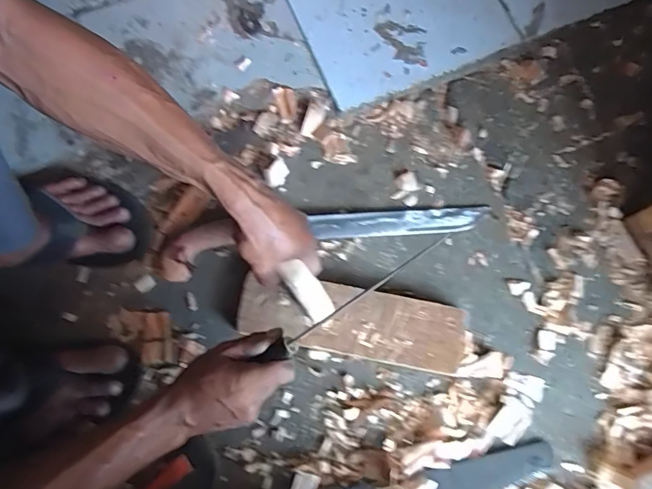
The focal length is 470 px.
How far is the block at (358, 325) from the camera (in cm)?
59.2
